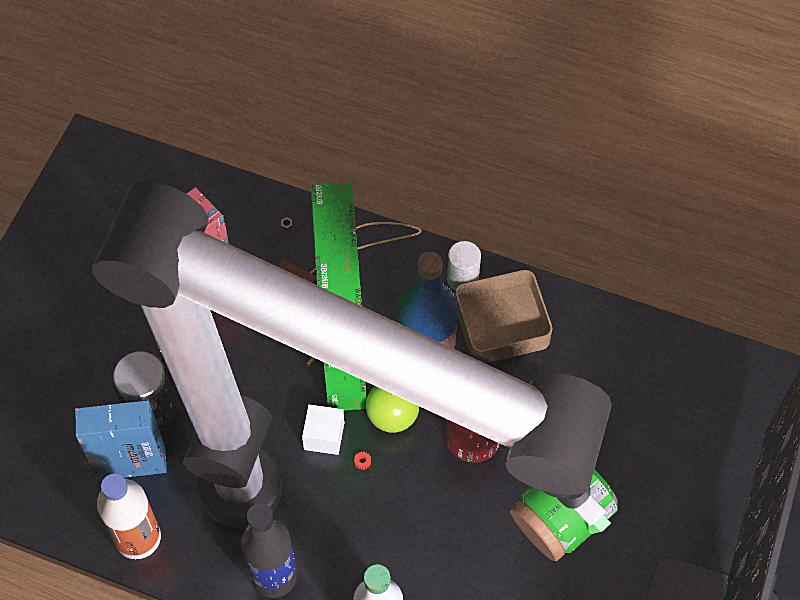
Please compute the straight-line distance between the bottle at x=128, y=517 and the cylinder at x=463, y=264.
(A) 294cm
(B) 100cm
(C) 171cm
(D) 58cm

D

Give the 3D distance separating the point at x=555, y=336 and the box at x=121, y=439.
(A) 30cm
(B) 130cm
(C) 62cm

C

I need the actual distance from the cube at x=323, y=429 to the point at x=370, y=297, not the on-screen one.
(A) 5cm
(B) 11cm
(C) 24cm
(D) 3cm

C

How far does the box at x=121, y=439 lie from the point of view of this shot?
(A) 193cm
(B) 122cm
(C) 308cm

A

